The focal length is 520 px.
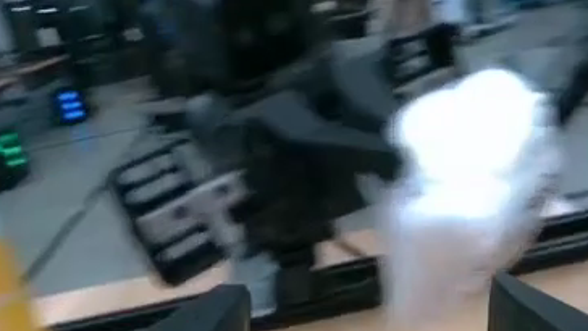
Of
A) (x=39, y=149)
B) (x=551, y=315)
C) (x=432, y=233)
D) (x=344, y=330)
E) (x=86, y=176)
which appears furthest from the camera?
(x=39, y=149)

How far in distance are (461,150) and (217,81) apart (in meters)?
0.140

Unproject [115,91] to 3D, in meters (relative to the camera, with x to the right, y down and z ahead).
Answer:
(-1.867, -0.771, 5.642)

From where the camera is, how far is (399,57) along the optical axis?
0.860ft

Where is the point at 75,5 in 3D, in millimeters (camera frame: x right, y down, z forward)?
(-2165, -1578, 5392)

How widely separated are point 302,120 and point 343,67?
0.125ft

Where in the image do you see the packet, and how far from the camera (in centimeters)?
[469, 183], 14.5 centimeters

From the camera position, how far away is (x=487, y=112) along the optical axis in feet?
0.516

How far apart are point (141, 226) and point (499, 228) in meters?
0.138

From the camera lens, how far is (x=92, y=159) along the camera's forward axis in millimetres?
4788

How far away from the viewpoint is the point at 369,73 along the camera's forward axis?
22.5cm

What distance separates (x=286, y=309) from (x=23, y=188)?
4469mm

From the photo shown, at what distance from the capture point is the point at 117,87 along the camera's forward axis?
5648 millimetres

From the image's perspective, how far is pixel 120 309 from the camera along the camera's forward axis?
61.7cm

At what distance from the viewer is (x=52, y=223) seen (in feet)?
11.506

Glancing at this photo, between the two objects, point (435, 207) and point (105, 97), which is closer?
point (435, 207)

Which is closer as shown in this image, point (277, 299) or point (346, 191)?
point (346, 191)

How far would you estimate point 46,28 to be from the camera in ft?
17.576
